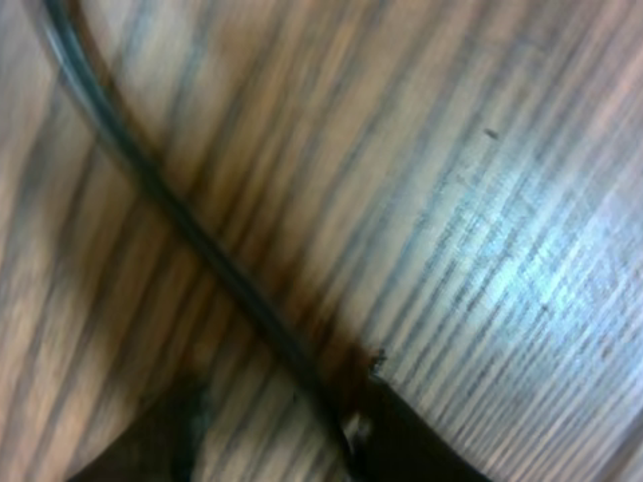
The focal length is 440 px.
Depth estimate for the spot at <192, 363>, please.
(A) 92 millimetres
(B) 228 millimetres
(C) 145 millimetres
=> A
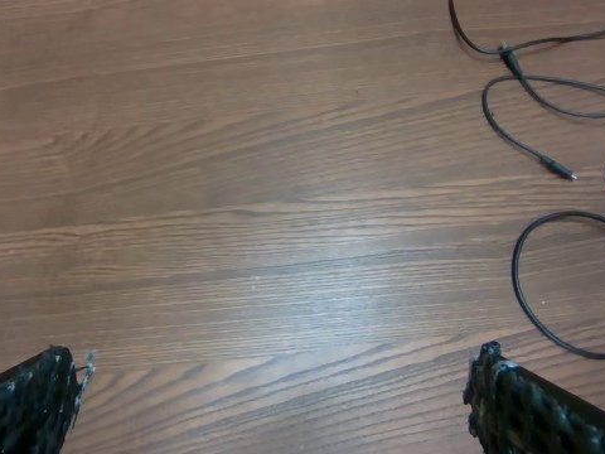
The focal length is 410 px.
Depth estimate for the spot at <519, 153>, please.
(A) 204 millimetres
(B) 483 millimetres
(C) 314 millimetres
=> B
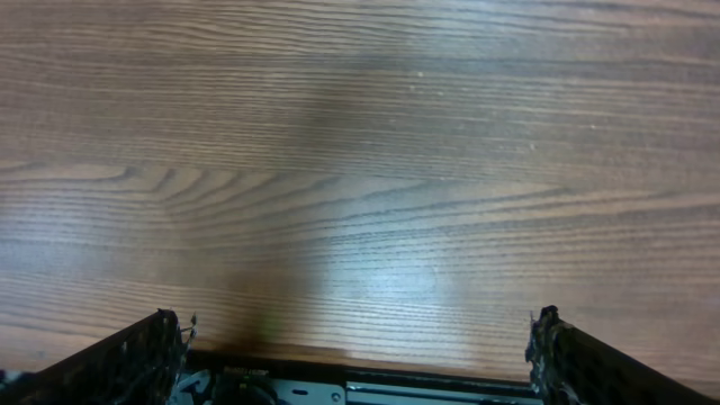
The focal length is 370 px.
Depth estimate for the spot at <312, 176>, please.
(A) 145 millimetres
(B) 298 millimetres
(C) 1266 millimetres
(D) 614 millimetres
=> B
